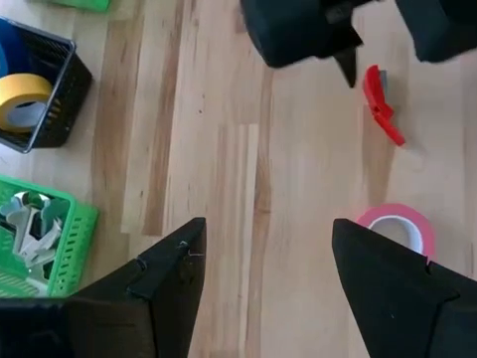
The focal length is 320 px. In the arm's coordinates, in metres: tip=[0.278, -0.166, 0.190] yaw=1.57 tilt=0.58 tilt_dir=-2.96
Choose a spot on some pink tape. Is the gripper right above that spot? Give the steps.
Pink tape: at (399, 228)
Going straight down, the gripper lands at: (277, 247)
Error right in the image ≈ 0.105 m
Error up in the image ≈ 0.014 m
Image right, in the arm's axes = (cos(yaw), sin(yaw)) = (cos(1.57), sin(1.57)) = (0.001, 1.000)
Image up, in the arm's axes = (-sin(yaw), cos(yaw)) = (-1.000, 0.001)
Move = error right · image right + error up · image up = 0.105 · (0.001, 1.000) + 0.014 · (-1.000, 0.001) = (-0.014, 0.105) m
New position = tip + move = (0.278, -0.166) + (-0.014, 0.105) = (0.264, -0.061) m
Length of the move = √((-0.014)² + 0.105²) = 0.106 m
Lined up (within 0.02 m)? 0.106 ≥ 0.02, so no
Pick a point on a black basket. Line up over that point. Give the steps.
Black basket: at (59, 109)
Going straight down, the gripper lands at: (277, 247)
Error right in the image ≈ -0.206 m
Error up in the image ≈ 0.132 m
Image right, in the arm's axes = (cos(yaw), sin(yaw)) = (cos(1.57), sin(1.57)) = (0.001, 1.000)
Image up, in the arm's axes = (-sin(yaw), cos(yaw)) = (-1.000, 0.001)
Move = error right · image right + error up · image up = -0.206 · (0.001, 1.000) + 0.132 · (-1.000, 0.001) = (-0.132, -0.206) m
New position = tip + move = (0.278, -0.166) + (-0.132, -0.206) = (0.146, -0.372) m
Length of the move = √((-0.132)² + (-0.206)²) = 0.245 m
Lined up already (within 0.02 m)? 0.245 ≥ 0.02, so no
